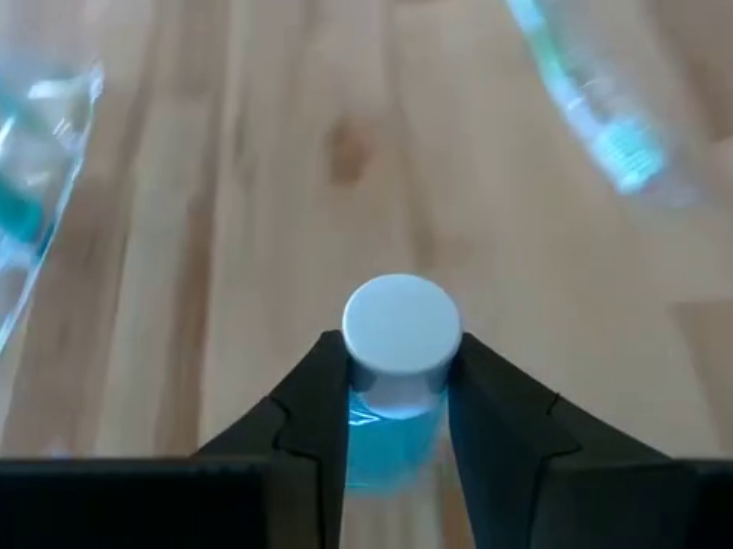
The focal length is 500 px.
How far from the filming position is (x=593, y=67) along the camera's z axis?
25.7cm

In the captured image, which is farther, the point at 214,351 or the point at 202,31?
the point at 202,31

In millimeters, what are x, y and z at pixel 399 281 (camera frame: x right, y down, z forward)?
(7, 1, 102)

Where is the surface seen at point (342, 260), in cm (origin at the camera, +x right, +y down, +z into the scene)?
(-1.1, -0.7, 22.8)

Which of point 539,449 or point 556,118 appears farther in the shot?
point 556,118

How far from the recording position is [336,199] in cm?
24.4

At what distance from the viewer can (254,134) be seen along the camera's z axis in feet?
0.878

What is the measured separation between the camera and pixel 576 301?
20.7 cm

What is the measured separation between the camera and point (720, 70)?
0.248m

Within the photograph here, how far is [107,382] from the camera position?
0.216 meters

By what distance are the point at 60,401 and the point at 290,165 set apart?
0.511 ft

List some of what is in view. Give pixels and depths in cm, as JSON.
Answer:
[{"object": "white cap", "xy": [400, 330], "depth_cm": 9.5}]

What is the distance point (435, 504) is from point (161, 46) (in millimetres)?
305

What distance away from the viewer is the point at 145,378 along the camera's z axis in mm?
215

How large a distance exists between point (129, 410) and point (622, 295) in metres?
0.214

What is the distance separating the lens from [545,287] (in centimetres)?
21.1

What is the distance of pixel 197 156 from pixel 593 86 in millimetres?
209

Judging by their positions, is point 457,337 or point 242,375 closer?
point 457,337
